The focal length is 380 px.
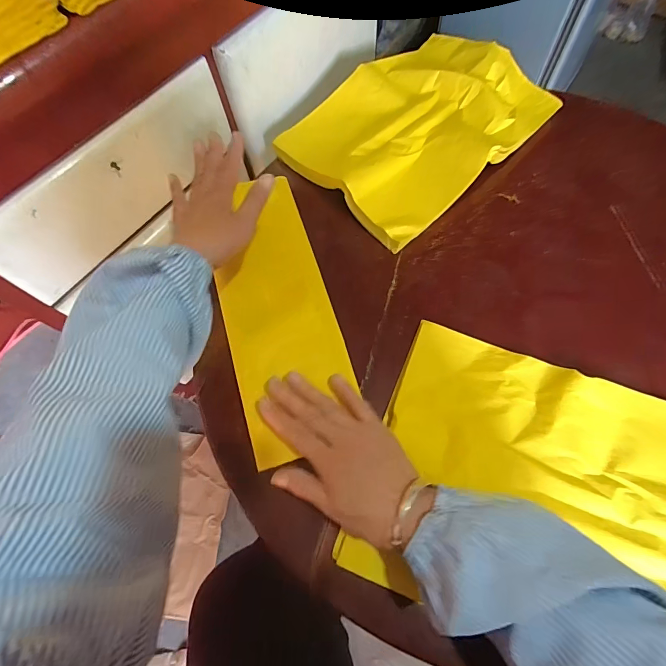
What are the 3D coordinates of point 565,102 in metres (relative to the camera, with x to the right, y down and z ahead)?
(0.346, -0.343, 0.566)

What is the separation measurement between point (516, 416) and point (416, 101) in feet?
1.520

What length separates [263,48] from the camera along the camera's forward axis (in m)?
0.500

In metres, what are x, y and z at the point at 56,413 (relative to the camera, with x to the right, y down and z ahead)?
(-0.175, 0.051, 0.242)

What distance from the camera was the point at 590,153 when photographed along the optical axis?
0.540m

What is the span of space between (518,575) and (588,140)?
1.890 ft

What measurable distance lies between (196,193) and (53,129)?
0.533ft

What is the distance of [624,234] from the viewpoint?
1.598 ft

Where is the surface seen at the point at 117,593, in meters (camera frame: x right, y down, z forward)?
(-0.127, 0.154, 0.225)

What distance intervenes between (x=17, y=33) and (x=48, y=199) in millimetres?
142

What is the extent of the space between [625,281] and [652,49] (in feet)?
4.954

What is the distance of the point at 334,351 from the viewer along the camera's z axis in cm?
41.5

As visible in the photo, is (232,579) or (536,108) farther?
(536,108)

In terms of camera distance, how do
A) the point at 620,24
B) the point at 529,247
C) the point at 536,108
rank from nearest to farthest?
the point at 529,247 < the point at 536,108 < the point at 620,24

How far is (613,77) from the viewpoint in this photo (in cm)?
142.3

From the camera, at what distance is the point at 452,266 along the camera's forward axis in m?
0.484

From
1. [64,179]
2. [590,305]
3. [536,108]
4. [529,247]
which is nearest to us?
[64,179]

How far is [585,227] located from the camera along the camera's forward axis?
0.498m

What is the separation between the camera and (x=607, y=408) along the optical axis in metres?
0.395

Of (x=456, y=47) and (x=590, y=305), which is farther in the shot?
(x=456, y=47)

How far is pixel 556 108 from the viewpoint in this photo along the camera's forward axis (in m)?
0.548

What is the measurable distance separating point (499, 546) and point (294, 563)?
0.643 ft
